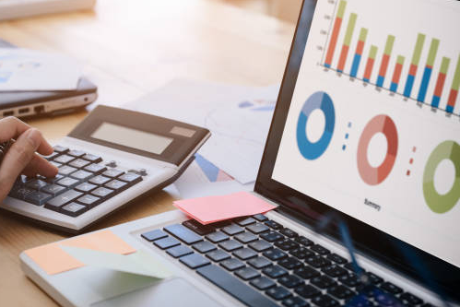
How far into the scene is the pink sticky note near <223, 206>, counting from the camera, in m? about 0.777 m
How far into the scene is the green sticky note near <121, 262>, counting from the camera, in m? about 0.677 m
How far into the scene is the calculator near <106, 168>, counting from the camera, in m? about 0.825 m
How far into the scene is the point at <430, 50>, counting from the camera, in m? about 0.691 m
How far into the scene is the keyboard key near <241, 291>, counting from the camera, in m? about 0.671 m
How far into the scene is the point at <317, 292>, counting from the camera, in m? about 0.668 m
